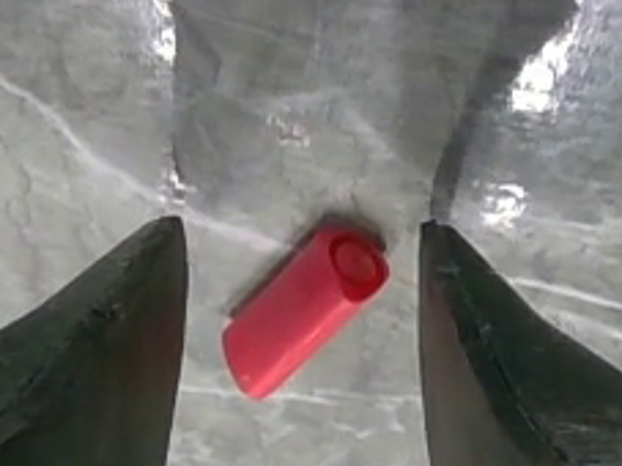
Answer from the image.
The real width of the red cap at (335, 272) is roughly 1.2 cm.
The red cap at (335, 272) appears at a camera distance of 15.3 cm.
